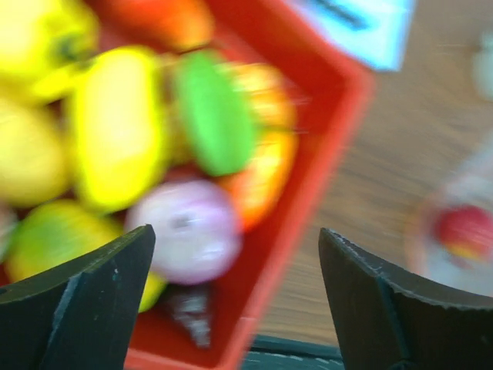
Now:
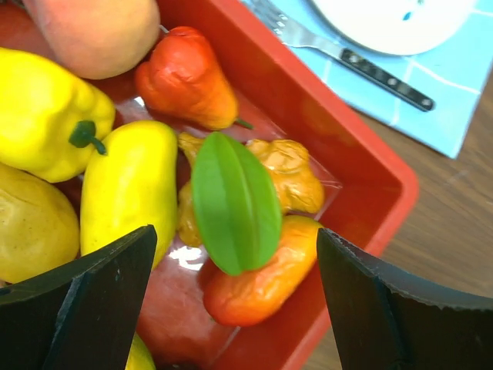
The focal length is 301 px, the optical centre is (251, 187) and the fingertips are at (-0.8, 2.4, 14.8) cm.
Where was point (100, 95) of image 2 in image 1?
[75, 10]
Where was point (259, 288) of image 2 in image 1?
[253, 192]
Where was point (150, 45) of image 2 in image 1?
out of view
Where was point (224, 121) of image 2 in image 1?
[194, 36]
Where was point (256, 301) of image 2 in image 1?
[252, 204]
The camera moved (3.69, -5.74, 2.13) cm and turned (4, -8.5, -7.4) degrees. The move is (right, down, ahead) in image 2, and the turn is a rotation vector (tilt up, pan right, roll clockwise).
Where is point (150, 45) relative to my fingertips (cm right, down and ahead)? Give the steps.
Same point in image 1: out of view, so can't triangulate
Depth by eye ≈ 19.1 cm
Right of the camera = (x - centre x) · depth / focal length = (150 - 251) · 19.1 / 301 = -6.4 cm
Down from the camera = (y - centre y) · depth / focal length = (45 - 187) · 19.1 / 301 = -9.0 cm
From the fingertips = (right, down, depth) - fingertips = (-6.4, -9.0, 19.1) - (-0.8, 2.4, 14.8) = (-5.6, -11.4, 4.3) cm
Between the fingers? no
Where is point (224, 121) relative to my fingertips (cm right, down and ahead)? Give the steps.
Same point in image 1: (194, 36)
Lens distortion: small
Without the rotation = (194, 36) rotated by (-4, 8.5, 7.4) degrees = (258, 60)
Disparity in y = 60 - 121 = -61 px
Pixels from centre = 60 - 187 = -127 px
Depth = (focal length · move down - pixels from centre · move ahead) / disparity = (301 · (-5.74) - (-127) · 2.13) / (-61) = (-1727.74 - (-270.51)) / (-61) = -1457.23 / (-61) = 23.9 cm
Right of the camera = (x - centre x) · depth / focal length = (224 - 251) · 23.9 / 301 = -2.1 cm
Down from the camera = (y - centre y) · depth / focal length = (121 - 187) · 23.9 / 301 = -5.2 cm
From the fingertips = (right, down, depth) - fingertips = (-2.1, -5.2, 23.9) - (-0.8, 2.4, 14.8) = (-1.3, -7.6, 9.1) cm
Between the fingers? no
